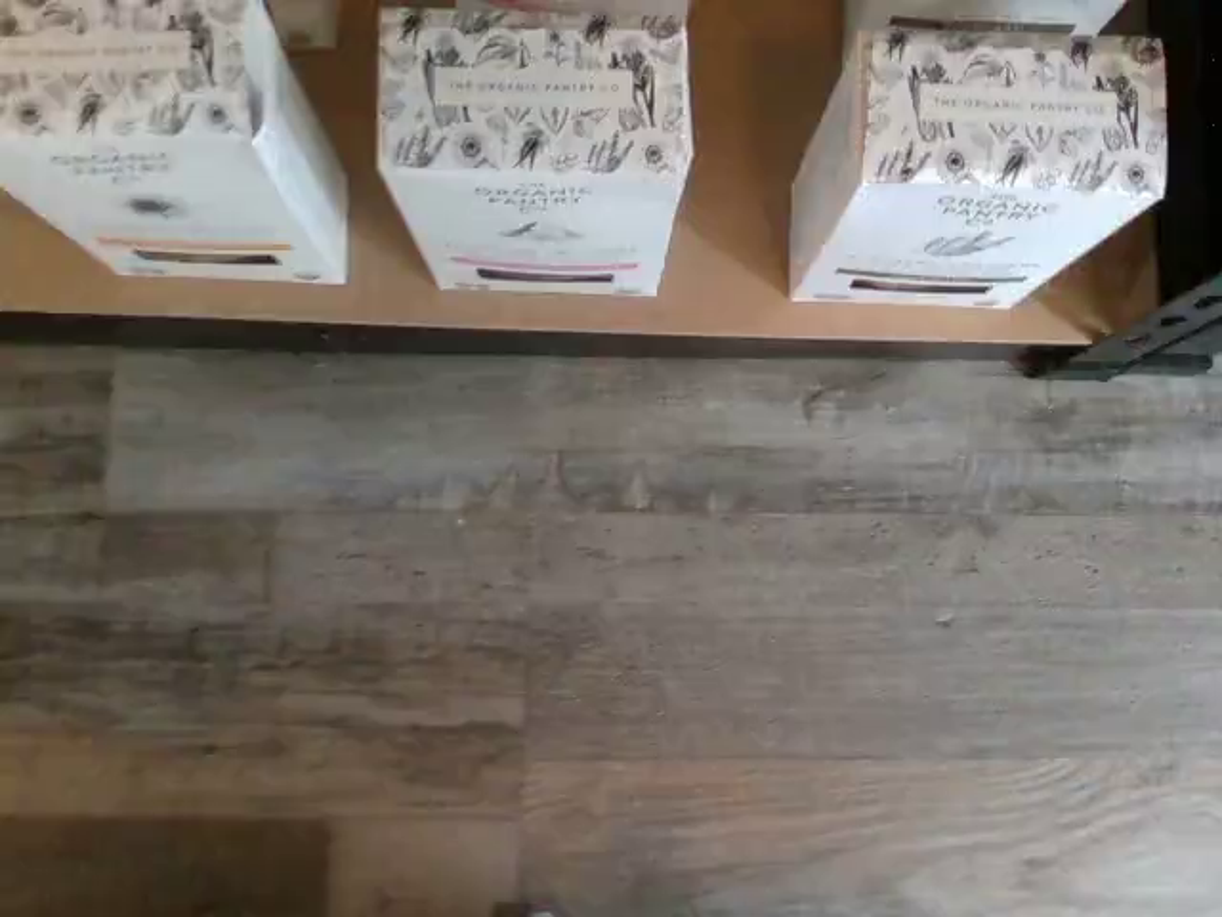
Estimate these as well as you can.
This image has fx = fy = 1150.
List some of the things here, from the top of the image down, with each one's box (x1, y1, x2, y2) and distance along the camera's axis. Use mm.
white patterned box: [0, 0, 348, 283], 448 mm
white patterned box: [380, 10, 691, 296], 449 mm
white patterned box: [790, 29, 1167, 308], 451 mm

